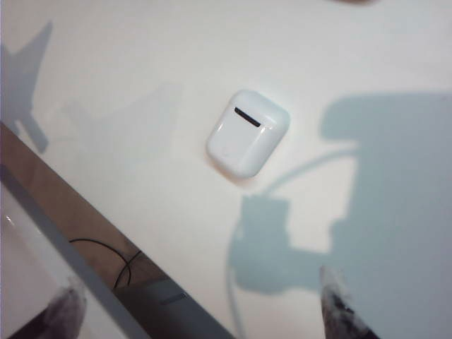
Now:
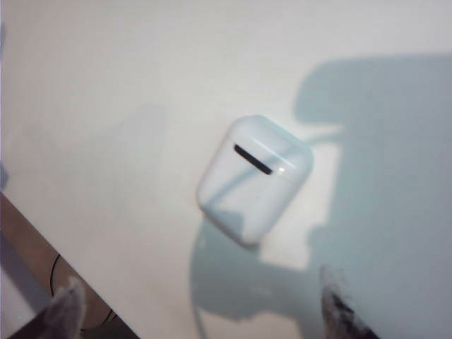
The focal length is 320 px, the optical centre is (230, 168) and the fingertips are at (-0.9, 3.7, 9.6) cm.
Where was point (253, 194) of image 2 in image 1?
[247, 140]
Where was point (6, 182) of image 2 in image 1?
[45, 148]
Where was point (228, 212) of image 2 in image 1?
[229, 155]
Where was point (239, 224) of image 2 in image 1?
[236, 162]
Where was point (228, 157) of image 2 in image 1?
[230, 116]
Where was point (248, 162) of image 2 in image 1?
[244, 119]
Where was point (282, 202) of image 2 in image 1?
[267, 147]
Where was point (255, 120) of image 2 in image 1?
[250, 93]
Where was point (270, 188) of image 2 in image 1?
[258, 136]
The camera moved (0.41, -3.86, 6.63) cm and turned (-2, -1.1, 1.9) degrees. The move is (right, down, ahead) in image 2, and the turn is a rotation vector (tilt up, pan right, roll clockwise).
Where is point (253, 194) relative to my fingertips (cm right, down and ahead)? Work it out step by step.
In image 1: (247, 140)
Lens distortion: small
With the camera's turn undone = (247, 140) rotated by (2, 1.1, -1.9) degrees = (252, 128)
Disparity in y = 128 − 194 = -66 px
Pixels from centre = 128 − 168 = -40 px
Depth = (focal length × move down − pixels from centre × move ahead) ÷ disparity = (320 × (-3.86) − (-40) × 6.63) ÷ (-66) = (-1235.2 − (-265.2)) ÷ (-66) = -970 ÷ (-66) = 14.7 cm
Right of the camera = (x − centre x) × depth ÷ focal length = (253 − 230) × 14.7 ÷ 320 = 1.1 cm
Down from the camera = (y − centre y) × depth ÷ focal length = (194 − 168) × 14.7 ÷ 320 = 1.2 cm
From the fingertips = (right, down, depth) − fingertips = (1.1, 1.2, 14.7) − (-0.9, 3.7, 9.6) = (2.0, -2.5, 5.1) cm
Is that point where the fingertips would close? no
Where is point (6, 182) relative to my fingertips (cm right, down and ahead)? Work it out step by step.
In image 1: (45, 148)
Lens distortion: small
With the camera's turn undone = (45, 148) rotated by (2, 1.1, -1.9) degrees = (52, 143)
Disparity in x = 52 − 6 = 46 px
Pixels from centre = 52 − 230 = -178 px
Depth = (focal length × move right − pixels from centre × move ahead) ÷ disparity = (320 × 0.41 − (-178) × 6.63) ÷ 46 = (131.2 − (-1180.14)) ÷ 46 = 1311.34 ÷ 46 = 28.5 cm
Right of the camera ≈ -19.8 cm
Down from the camera ≈ 1.2 cm
From the fingertips = (right, down, depth) − fingertips = (-19.8, 1.2, 28.5) − (-0.9, 3.7, 9.6) = (-18.9, -2.5, 18.9) cm
Is that point where the fingertips would close? no
